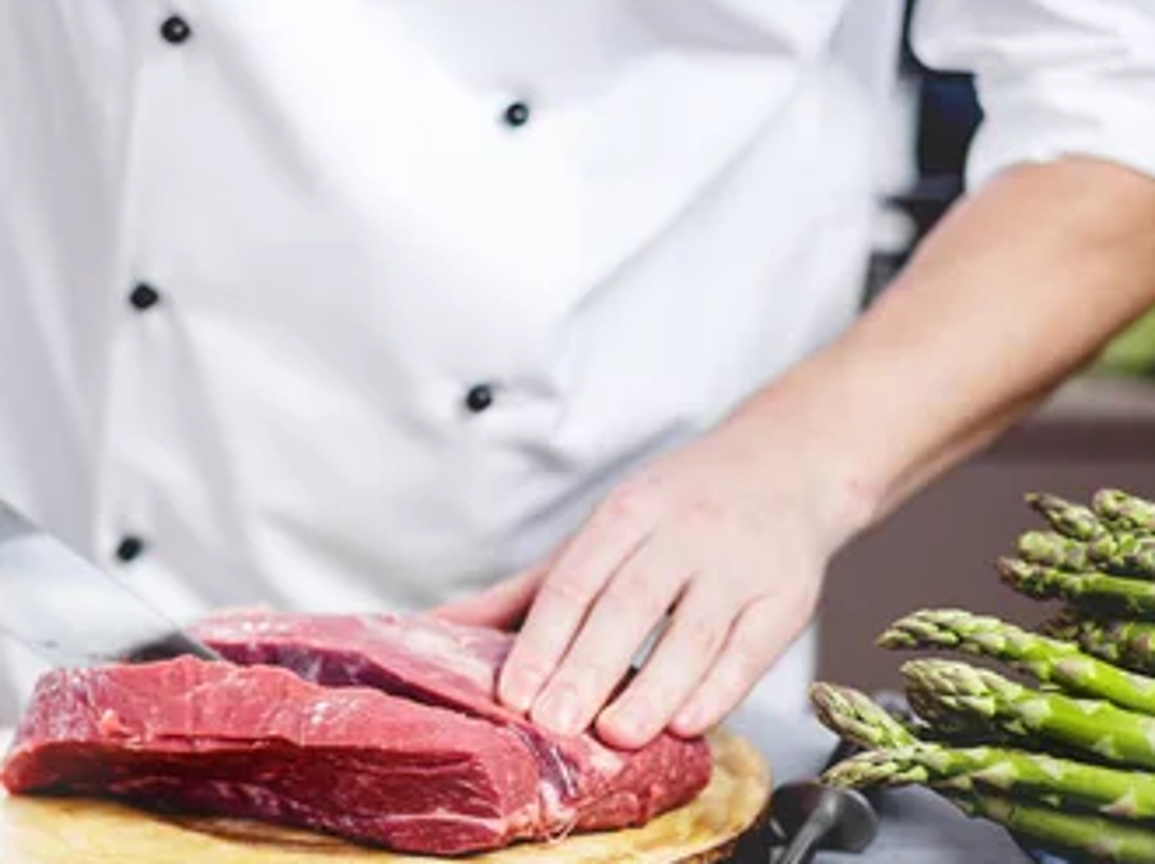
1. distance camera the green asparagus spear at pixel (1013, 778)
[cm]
126.0 centimeters
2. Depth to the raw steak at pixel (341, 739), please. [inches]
51.9 inches
